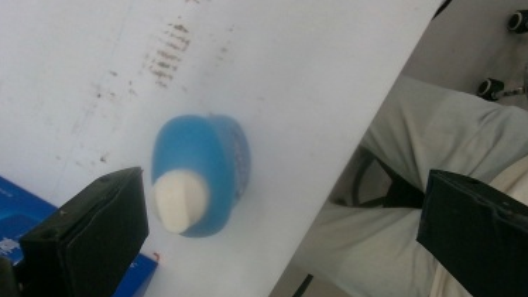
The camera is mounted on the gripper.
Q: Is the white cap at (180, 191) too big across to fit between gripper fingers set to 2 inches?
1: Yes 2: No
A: 2
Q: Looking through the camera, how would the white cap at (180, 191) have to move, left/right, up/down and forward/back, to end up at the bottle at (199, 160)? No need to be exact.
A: Right 0 inches, up 1 inch, forward 1 inch.
